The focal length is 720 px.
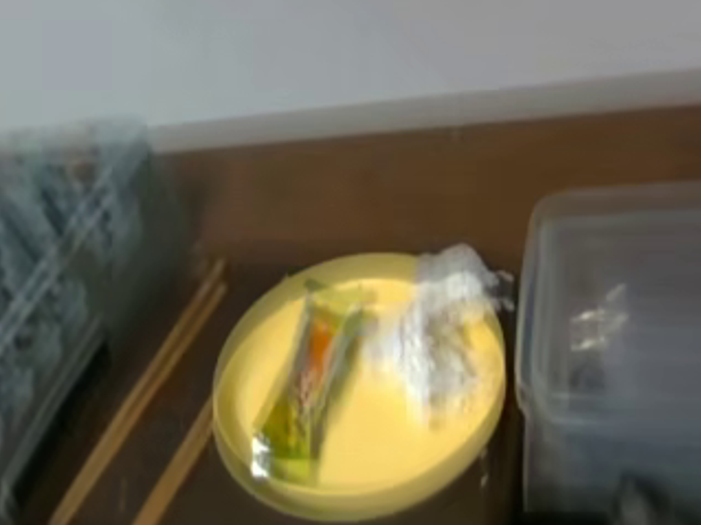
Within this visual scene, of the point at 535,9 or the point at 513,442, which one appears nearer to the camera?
the point at 513,442

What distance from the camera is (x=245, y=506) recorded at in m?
0.419

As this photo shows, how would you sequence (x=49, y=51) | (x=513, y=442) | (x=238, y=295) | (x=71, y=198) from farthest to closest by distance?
1. (x=49, y=51)
2. (x=71, y=198)
3. (x=238, y=295)
4. (x=513, y=442)

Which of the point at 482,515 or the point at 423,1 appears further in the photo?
the point at 423,1

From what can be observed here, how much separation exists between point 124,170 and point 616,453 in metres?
0.408

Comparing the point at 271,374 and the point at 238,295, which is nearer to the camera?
the point at 271,374

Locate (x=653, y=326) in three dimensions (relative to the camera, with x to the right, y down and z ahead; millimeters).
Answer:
(163, 35, 416)

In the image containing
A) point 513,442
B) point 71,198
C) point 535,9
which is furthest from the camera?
point 71,198

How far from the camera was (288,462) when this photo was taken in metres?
0.431

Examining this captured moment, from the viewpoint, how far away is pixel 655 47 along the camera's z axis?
595mm

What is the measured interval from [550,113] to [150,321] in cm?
38.1

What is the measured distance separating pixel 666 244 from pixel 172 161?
0.513 metres

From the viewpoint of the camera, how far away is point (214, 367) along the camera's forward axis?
1.665 ft

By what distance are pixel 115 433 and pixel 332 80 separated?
384mm

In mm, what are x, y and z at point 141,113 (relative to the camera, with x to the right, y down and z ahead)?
(-231, -165, 766)

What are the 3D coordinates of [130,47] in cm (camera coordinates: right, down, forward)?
(-22.6, -22.2, 71.2)

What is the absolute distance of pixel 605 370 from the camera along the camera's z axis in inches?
15.99

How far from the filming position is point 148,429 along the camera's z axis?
47.8cm

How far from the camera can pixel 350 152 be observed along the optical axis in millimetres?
675

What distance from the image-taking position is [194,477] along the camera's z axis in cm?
44.1

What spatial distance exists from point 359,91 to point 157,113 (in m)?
0.232

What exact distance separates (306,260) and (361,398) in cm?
15.0

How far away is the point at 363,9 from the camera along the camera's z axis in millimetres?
628
